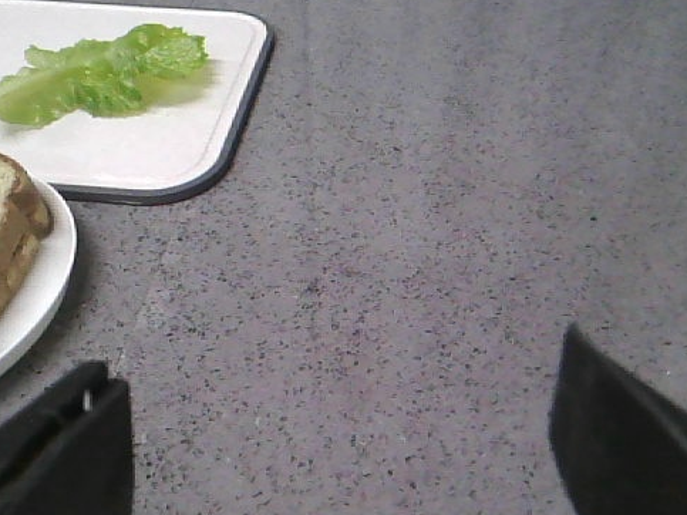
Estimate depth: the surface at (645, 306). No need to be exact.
The camera is 14 inches from the surface at (645, 306).

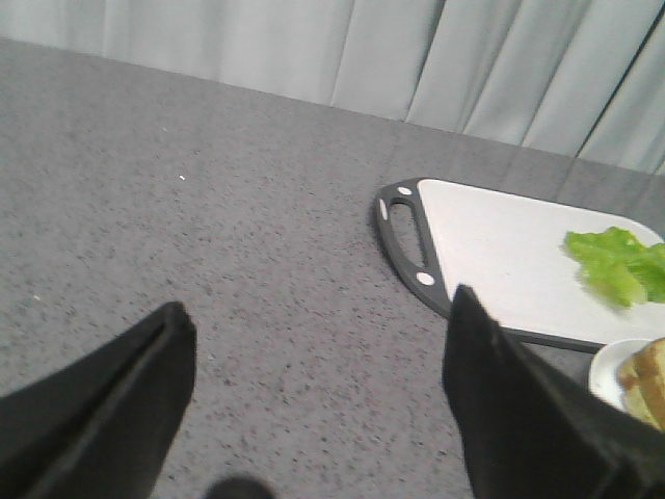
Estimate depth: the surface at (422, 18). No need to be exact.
The camera is 27 inches from the surface at (422, 18).

